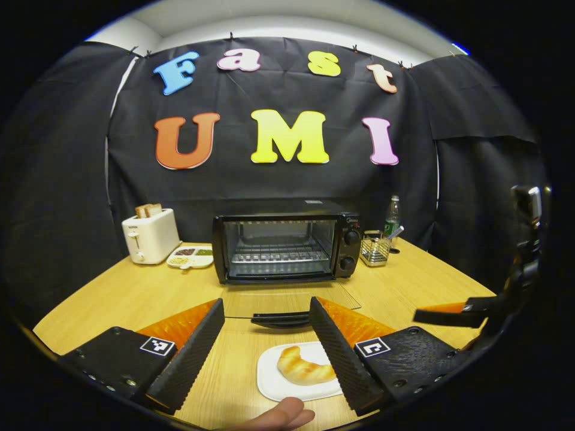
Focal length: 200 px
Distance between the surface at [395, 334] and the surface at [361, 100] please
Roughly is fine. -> ~1046 mm.
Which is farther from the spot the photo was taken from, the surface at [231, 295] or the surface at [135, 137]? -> The surface at [135, 137].
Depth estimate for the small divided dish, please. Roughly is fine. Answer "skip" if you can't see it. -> ~515 mm.
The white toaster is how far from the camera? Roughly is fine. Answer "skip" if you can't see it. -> ~437 mm.
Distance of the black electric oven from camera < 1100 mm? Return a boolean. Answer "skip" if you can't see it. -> True
